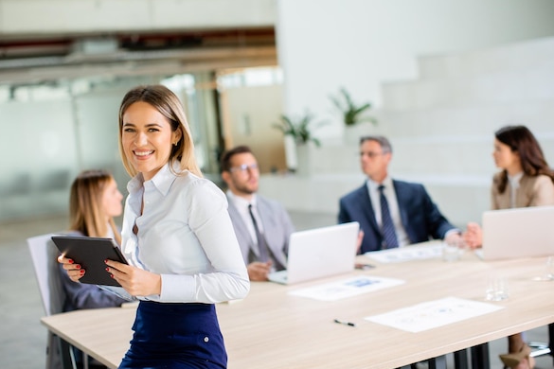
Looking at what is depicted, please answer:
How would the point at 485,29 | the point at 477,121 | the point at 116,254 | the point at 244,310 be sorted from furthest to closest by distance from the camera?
1. the point at 485,29
2. the point at 477,121
3. the point at 244,310
4. the point at 116,254

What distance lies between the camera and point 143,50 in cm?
1643

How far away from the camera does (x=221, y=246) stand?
2.26 metres

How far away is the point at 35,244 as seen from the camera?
3877 mm

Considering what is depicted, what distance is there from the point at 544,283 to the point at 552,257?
191 mm

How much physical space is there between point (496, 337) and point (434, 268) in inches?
47.2

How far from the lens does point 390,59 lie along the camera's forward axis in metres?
13.8

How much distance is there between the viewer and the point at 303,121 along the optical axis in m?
12.3

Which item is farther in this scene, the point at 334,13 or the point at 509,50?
the point at 334,13

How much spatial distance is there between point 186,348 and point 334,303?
118 centimetres

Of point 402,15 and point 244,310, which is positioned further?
point 402,15

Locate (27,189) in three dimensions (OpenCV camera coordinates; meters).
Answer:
(-4.81, 0.10, 15.98)

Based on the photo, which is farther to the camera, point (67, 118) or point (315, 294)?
point (67, 118)

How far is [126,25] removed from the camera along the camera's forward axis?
13.4 m

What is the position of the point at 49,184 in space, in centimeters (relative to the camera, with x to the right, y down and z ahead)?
(-444, -1, 1616)

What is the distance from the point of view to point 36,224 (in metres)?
14.8

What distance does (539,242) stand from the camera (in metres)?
3.98

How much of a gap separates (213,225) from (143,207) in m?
0.27

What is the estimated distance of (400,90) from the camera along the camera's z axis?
11819 mm

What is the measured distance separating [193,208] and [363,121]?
9893 millimetres

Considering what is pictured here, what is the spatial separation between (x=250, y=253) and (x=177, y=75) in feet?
44.6

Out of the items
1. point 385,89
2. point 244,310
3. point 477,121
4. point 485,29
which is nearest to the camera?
point 244,310

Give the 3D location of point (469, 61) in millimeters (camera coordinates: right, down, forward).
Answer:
(2599, -1671, 11187)
